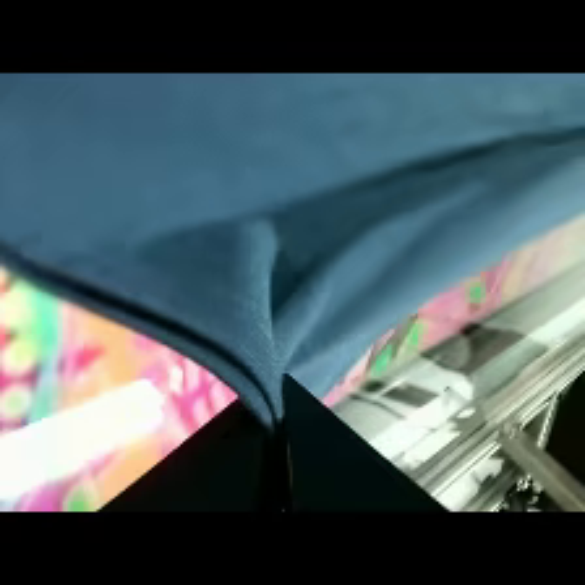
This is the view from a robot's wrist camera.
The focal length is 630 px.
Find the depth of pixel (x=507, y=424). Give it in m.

0.651

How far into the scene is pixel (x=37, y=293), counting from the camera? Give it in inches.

10.0

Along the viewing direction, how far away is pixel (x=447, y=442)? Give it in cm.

59.9

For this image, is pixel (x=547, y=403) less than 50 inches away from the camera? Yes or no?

Yes

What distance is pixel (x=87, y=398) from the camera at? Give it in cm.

29.3

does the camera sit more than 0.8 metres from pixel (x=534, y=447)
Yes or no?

No

